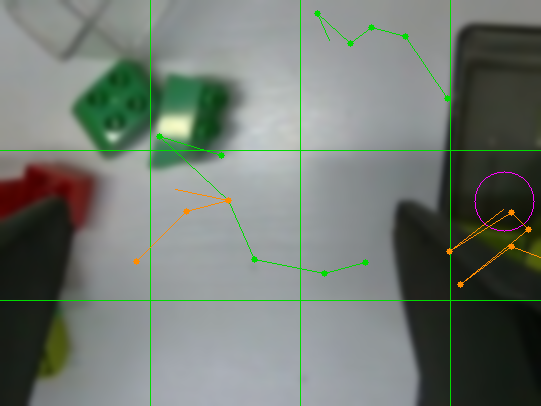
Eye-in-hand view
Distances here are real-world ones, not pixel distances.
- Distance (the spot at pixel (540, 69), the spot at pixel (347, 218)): 11 cm
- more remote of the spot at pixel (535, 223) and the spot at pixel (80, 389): the spot at pixel (80, 389)
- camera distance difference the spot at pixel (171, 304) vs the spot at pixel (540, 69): 6 cm
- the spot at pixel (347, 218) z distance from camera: 31 cm
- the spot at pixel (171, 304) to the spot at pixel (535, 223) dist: 19 cm
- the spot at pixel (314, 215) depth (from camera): 31 cm
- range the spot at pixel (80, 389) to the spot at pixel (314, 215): 17 cm
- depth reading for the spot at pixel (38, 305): 13 cm
